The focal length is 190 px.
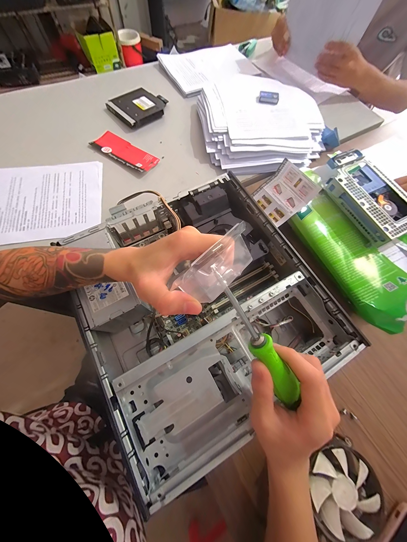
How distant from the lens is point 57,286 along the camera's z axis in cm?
23.6

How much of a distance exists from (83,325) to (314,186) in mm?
474

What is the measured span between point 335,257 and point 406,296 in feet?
0.402

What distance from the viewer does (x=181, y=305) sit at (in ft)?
0.472

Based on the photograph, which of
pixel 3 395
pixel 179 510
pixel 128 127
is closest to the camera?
pixel 128 127

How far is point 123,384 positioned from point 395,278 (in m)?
0.479

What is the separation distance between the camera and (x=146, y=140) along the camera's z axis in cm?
52.3

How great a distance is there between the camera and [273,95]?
513mm

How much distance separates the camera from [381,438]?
0.317m

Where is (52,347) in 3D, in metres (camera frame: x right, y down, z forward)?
(-0.931, 0.473, 1.165)

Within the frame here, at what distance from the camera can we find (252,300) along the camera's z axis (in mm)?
287

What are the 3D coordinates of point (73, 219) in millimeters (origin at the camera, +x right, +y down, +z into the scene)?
(-288, -113, 418)

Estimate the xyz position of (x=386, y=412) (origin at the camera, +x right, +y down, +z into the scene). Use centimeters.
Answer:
(32.0, 24.8, 33.0)

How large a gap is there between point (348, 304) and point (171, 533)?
121.7cm

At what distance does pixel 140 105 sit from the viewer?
1.796 ft

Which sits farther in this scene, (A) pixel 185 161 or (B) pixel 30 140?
(B) pixel 30 140

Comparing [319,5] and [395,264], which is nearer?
[395,264]

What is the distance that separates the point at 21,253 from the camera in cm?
23.2

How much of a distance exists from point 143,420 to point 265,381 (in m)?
0.176

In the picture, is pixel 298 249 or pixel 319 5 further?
pixel 319 5

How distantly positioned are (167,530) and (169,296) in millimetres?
1294

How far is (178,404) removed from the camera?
252 mm

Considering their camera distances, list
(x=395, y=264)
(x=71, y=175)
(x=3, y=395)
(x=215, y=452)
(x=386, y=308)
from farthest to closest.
(x=3, y=395), (x=71, y=175), (x=395, y=264), (x=386, y=308), (x=215, y=452)
